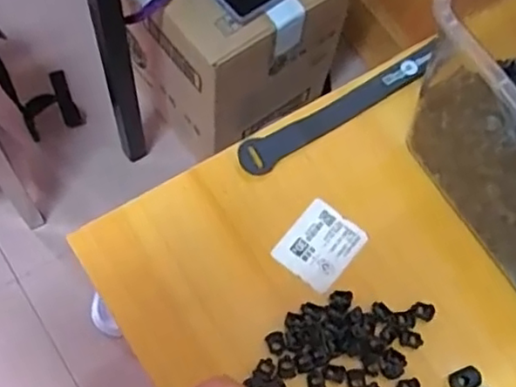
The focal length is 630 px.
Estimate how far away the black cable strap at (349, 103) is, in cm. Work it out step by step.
Edges: (239, 165), (430, 61)
Physical size ≈ 16.8 cm
Size in the image = √((430 − 239)² + (165 − 61)²) = 217 px
Depth = focal length × physical size / size in the image = 630 × 16.8 / 217 = 48.8 cm
